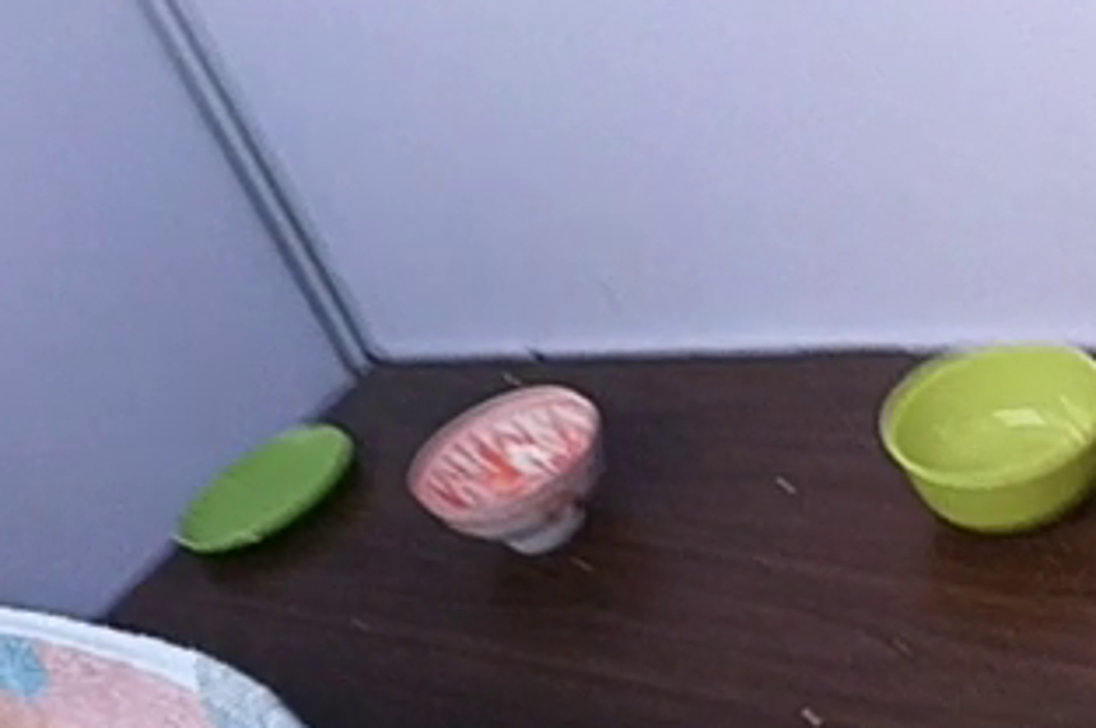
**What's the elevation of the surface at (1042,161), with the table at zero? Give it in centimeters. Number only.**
10.3

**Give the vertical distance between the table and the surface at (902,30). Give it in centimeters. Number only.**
18.9

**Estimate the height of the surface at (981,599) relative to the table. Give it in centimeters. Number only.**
0.0

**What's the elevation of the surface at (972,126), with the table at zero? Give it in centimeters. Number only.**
12.7

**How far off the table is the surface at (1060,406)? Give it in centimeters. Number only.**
3.1

